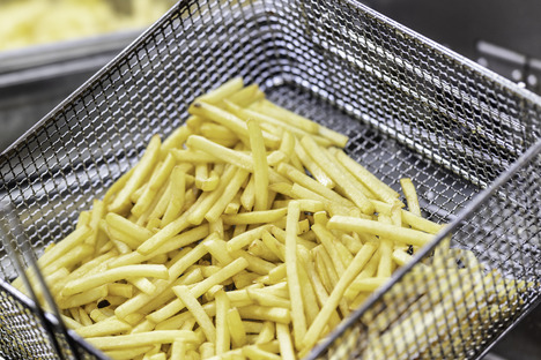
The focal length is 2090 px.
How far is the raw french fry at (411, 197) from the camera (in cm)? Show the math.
Endpoints: (405, 177), (417, 216)
Physical span ≈ 2.6 cm
Span in pixels = √((417 − 405)² + (216 − 177)²) = 41 px
Depth = focal length × physical span ÷ span in pixels = 2090 × 2.6 ÷ 41 = 132.5 cm
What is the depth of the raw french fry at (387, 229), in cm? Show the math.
Endpoints: (329, 219), (429, 240)
Physical span ≈ 6.4 cm
Span in pixels = √((429 − 329)² + (240 − 219)²) = 102 px
Depth = focal length × physical span ÷ span in pixels = 2090 × 6.4 ÷ 102 = 131.1 cm
